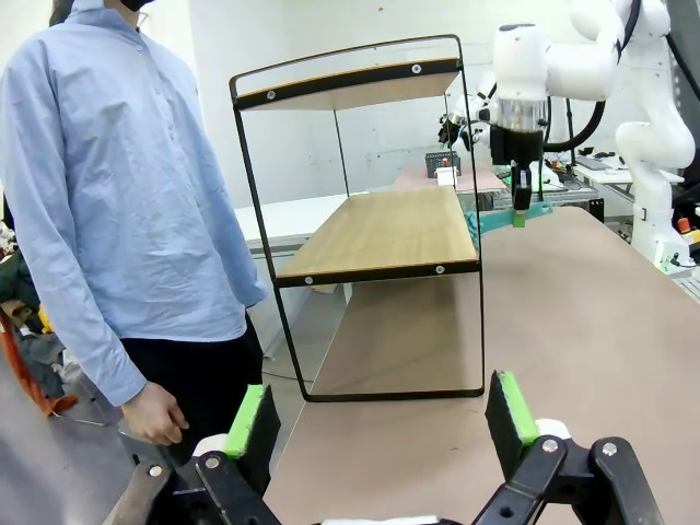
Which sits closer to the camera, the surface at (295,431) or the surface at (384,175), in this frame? The surface at (295,431).
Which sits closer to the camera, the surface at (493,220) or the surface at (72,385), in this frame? The surface at (493,220).
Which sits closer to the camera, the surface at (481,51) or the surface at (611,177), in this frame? The surface at (611,177).
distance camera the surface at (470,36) 2.88 m.
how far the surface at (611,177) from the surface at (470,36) 1.97 m.
